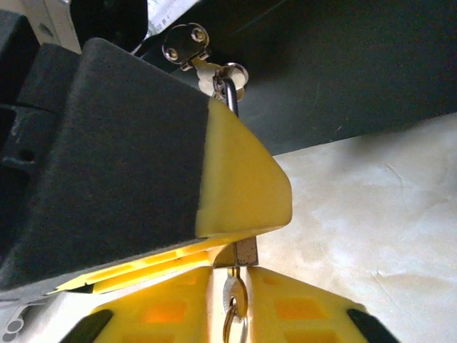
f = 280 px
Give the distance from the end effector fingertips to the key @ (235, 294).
approximately 0.5 inches
